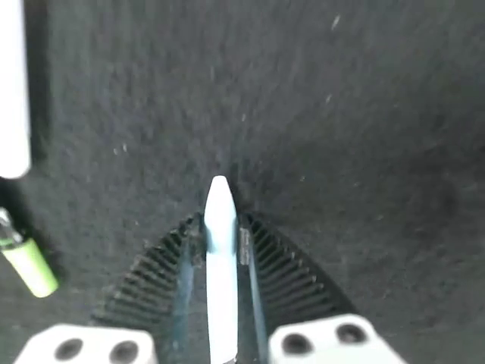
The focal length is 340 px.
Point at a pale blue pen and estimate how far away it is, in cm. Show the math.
Location: (221, 257)
Opposite edges: (206, 269), (236, 269)
Apparent size = 236 - 206 = 30 px
Actual size: about 1.2 cm
Depth = focal length * actual size / apparent size = 340 * 1.2 / 30 = 13.6 cm
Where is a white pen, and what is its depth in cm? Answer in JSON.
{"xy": [12, 91], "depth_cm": 10.6}
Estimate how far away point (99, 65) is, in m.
0.106
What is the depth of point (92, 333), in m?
0.077
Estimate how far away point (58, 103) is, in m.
0.114
